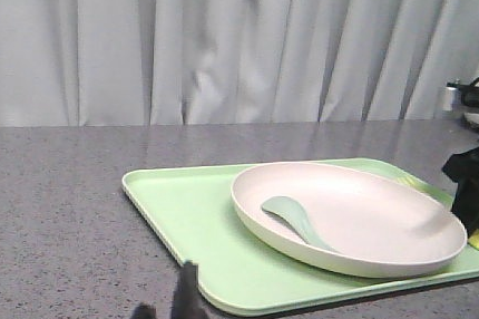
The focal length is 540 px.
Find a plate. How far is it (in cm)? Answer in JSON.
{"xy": [387, 230], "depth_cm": 56.8}
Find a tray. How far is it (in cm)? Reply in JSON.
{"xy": [247, 279], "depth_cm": 45.7}
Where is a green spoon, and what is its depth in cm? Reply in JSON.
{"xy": [282, 206], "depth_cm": 55.6}
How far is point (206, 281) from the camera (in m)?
0.45
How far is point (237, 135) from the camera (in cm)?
82.5
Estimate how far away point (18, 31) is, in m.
0.70
